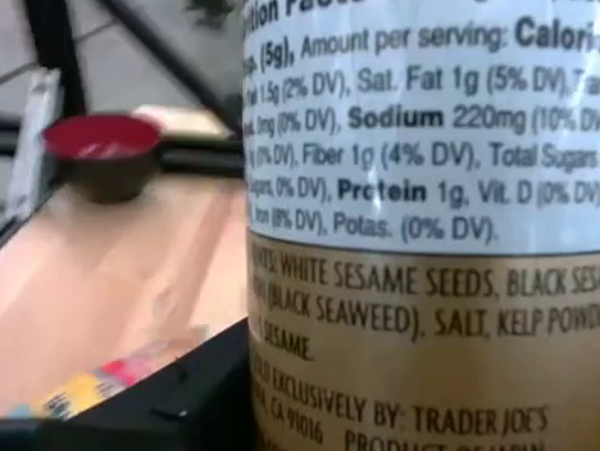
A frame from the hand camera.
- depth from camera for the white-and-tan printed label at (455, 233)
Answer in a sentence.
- As far as I can tell, the white-and-tan printed label at (455, 233) is 5.3 cm from the camera.
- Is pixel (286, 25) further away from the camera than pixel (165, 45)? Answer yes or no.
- no
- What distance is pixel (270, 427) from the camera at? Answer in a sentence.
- Along the camera's viewing axis, pixel (270, 427) is 6.9 cm out.
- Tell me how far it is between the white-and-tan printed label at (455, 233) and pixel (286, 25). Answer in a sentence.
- Taking depth into account, the white-and-tan printed label at (455, 233) and pixel (286, 25) are 3.4 cm apart.
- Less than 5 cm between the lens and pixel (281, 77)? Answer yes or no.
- no
